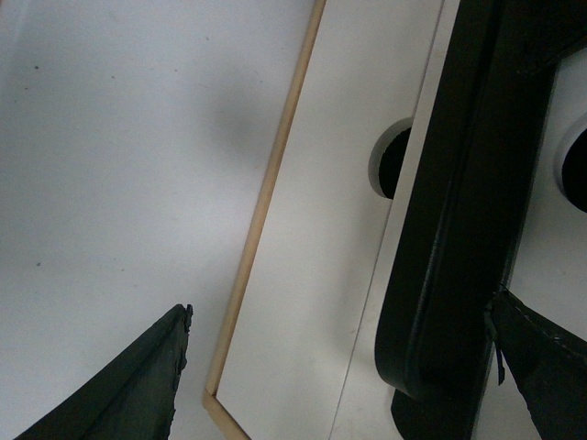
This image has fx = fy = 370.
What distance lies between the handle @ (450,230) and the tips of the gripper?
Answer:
4.3 centimeters.
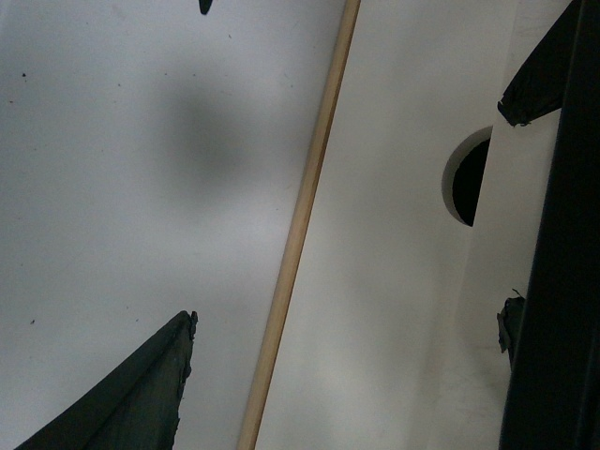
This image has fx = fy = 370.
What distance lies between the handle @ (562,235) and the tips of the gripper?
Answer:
5.8 centimeters.
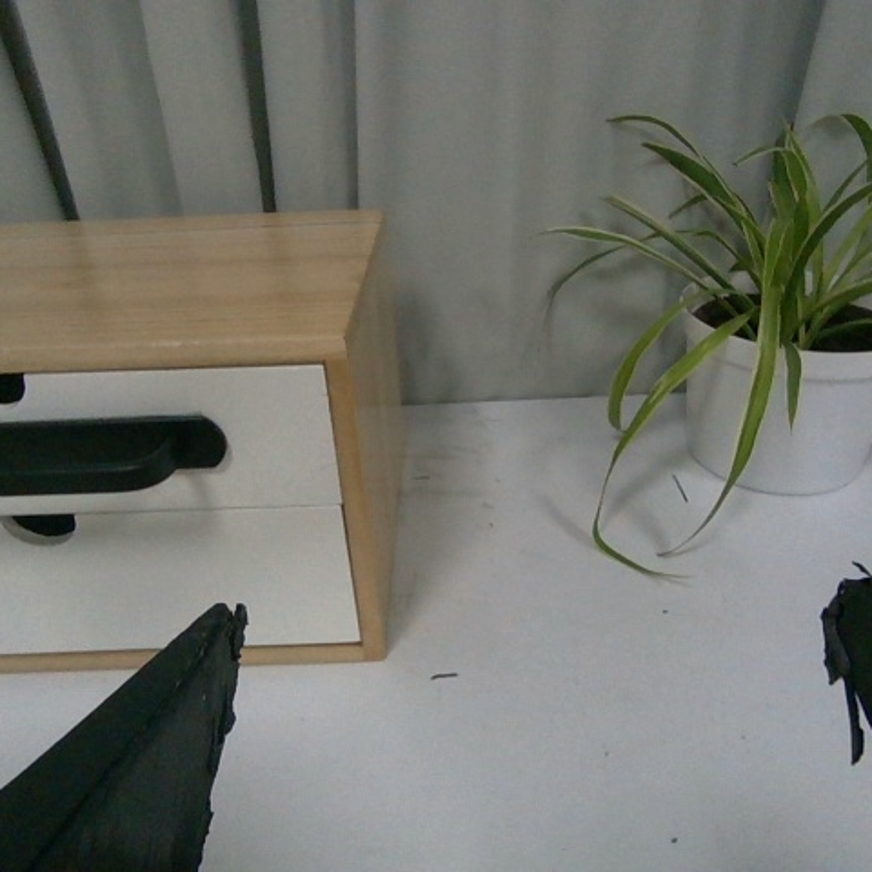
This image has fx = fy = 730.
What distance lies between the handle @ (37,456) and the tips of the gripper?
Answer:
30.0 centimeters.
